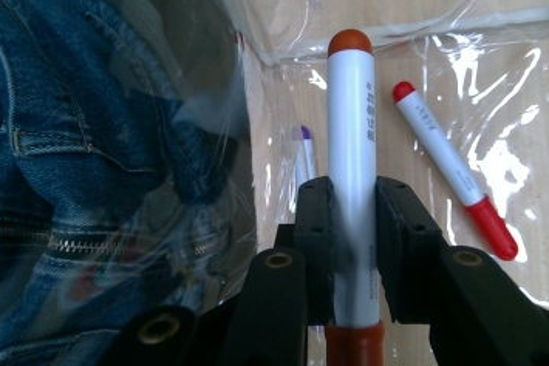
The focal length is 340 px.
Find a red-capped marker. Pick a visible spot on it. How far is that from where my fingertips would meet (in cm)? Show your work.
Where the fingertips would meet: at (349, 200), depth ≈ 11.2 cm
Red-capped marker: at (410, 104), depth ≈ 21.1 cm
Ahead = object depth - fingertip depth = 21.1 - 11.2 = 9.9 cm
Right of the fingertips ≈ 4.7 cm
Down from the fingertips ≈ -5.5 cm
Distance = sqrt(ahead^2 + right^2 + down^2) = sqrt(9.9^2 + 4.7^2 + (-5.5)^2) = 12.3 cm
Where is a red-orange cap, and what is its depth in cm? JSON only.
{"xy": [348, 39], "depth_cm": 11.3}
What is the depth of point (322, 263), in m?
0.077
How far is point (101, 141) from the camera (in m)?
0.192
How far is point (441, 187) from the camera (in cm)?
22.7
